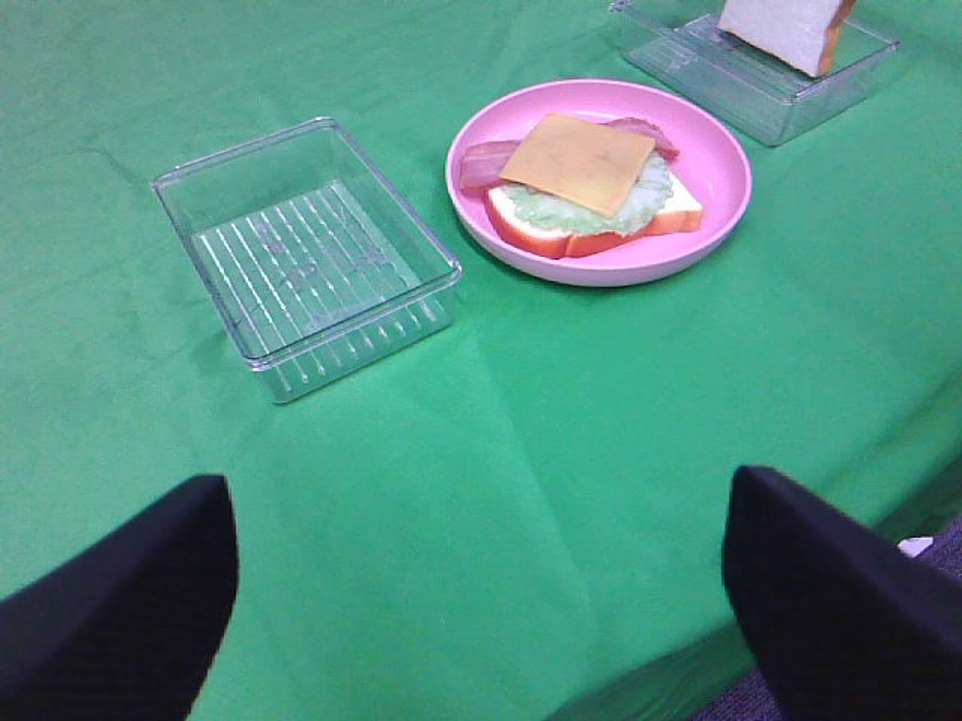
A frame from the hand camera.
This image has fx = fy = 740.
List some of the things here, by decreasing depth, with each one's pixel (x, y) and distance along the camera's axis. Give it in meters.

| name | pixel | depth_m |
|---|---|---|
| clear plastic container | [678, 42] | 0.607 |
| pink plate | [714, 165] | 0.539 |
| bacon slice | [481, 164] | 0.532 |
| cheese slice | [592, 165] | 0.515 |
| clear plastic container | [316, 268] | 0.504 |
| bread slice | [681, 212] | 0.501 |

